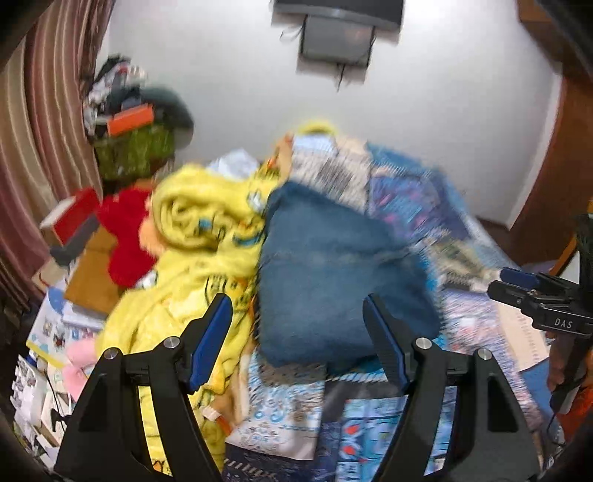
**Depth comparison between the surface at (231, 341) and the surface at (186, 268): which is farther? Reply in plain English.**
The surface at (186, 268) sits farther back.

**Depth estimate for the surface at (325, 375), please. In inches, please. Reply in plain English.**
That's 10.6 inches.

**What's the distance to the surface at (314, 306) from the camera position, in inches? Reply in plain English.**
Somewhere near 9.2 inches.

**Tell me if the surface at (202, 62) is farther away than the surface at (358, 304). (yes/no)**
yes

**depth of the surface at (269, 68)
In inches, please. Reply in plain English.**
The surface at (269, 68) sits about 41.8 inches away.

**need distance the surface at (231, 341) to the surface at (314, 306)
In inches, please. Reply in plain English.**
Around 5.6 inches.

